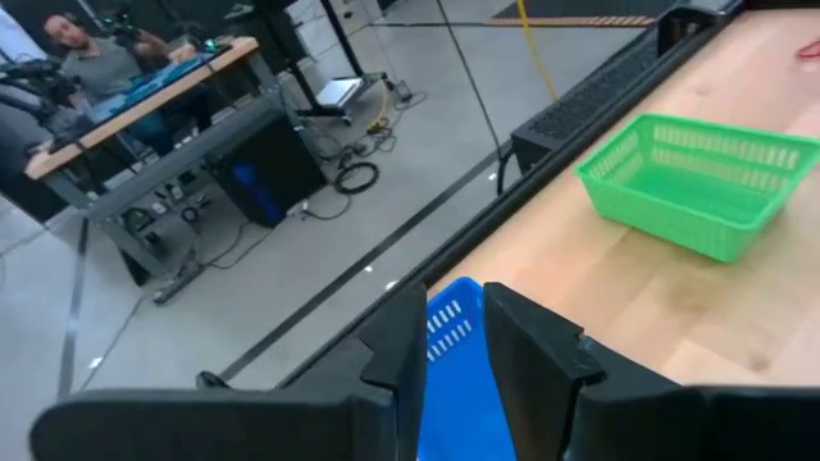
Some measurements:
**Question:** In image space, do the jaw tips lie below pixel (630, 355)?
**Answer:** no

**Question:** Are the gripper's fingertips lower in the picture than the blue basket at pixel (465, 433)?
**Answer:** no

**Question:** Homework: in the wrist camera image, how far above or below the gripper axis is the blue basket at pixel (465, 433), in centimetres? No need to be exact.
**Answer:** down by 19 centimetres

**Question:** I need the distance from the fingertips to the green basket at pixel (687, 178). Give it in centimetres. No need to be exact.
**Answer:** 40 centimetres

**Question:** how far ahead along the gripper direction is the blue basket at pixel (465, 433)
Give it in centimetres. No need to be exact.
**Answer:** 14 centimetres

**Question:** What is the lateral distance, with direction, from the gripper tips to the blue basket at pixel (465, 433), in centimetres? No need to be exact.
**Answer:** right by 3 centimetres

